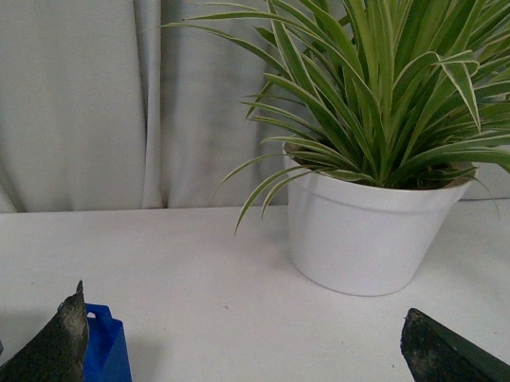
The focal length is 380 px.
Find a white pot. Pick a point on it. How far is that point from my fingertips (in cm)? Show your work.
Where the fingertips would meet: pixel (236, 316), depth ≈ 10.0 cm
White pot: pixel (368, 232), depth ≈ 34.5 cm
Ahead = object depth − fingertip depth = 34.5 − 10.0 = 24.5 cm
Right of the fingertips ≈ 14.0 cm
Down from the fingertips ≈ -2.2 cm
Straight-line distance = √(ahead² + right² + down²) = √(24.5² + 14.0² + (-2.2)²) = 28.3 cm
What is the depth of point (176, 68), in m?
0.45
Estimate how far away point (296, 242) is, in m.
0.42
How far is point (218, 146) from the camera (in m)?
0.51
